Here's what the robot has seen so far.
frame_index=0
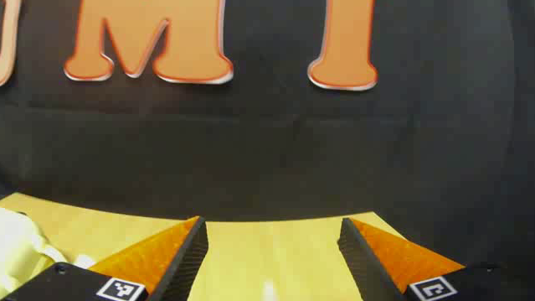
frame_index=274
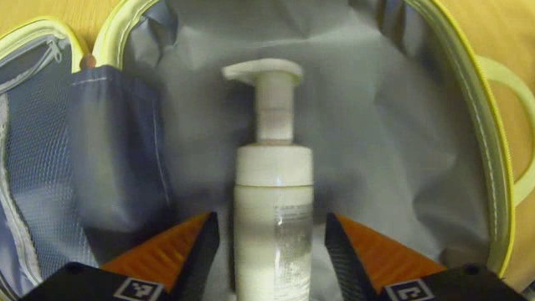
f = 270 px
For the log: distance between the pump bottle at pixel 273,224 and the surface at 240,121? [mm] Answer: 83 millimeters
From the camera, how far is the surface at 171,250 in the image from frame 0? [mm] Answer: 111 millimeters
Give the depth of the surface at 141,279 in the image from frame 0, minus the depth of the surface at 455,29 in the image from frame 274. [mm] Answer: -39 millimeters
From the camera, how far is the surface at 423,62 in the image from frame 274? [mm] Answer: 158 millimeters
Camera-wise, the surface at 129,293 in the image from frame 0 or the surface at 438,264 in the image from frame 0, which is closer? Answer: the surface at 129,293 in the image from frame 0
